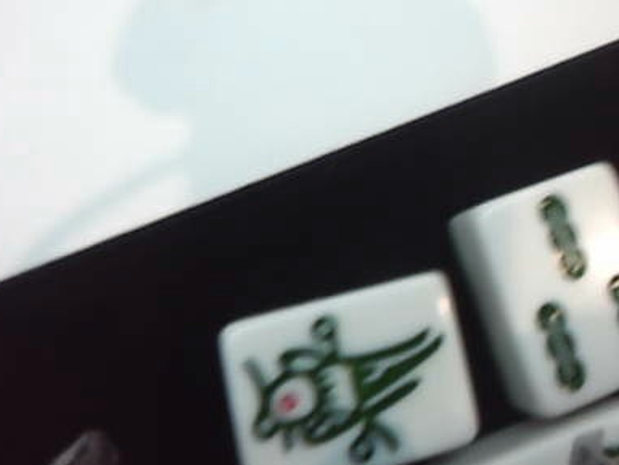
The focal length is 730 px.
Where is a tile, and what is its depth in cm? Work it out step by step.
Location: (348, 385)
Edge pixels: (231, 419), (465, 360)
Apparent span = √((465 − 231)² + (419 − 360)²) = 241 px
Real span ≈ 4.6 cm
Depth = focal length × real span / apparent span = 730 × 4.6 / 241 = 13.9 cm
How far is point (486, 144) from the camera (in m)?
0.175
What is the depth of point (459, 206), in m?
0.171
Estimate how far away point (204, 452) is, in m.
0.149
